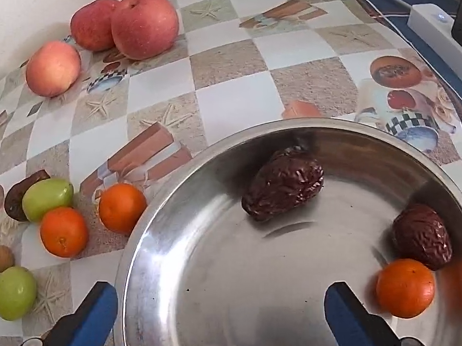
Q1. Which side edge of the image, left or right, would the small orange at (405, 286) reach first if pushed sideways along the shortest route out?
Options: right | left
A1. right

Q2. Moving sideways at a steady speed, the white power strip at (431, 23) would exit the picture quickest by heading which way, right or left?
Options: right | left
A2. right

Q3. Looking at this photo directly, which side of the picture is the white power strip on, right or left?
Options: left | right
A3. right

Q4. Were both items moved onto the same ray from the camera without changing their distances, which would be the occluder, the white power strip or the small orange at (405, 286)?
Options: the small orange | the white power strip
A4. the small orange

Q5. If I'm facing the camera, should I look to my right or left of the dark wrinkled fruit at (290, 178) to find the small orange at (405, 286)?
Options: left | right
A5. left

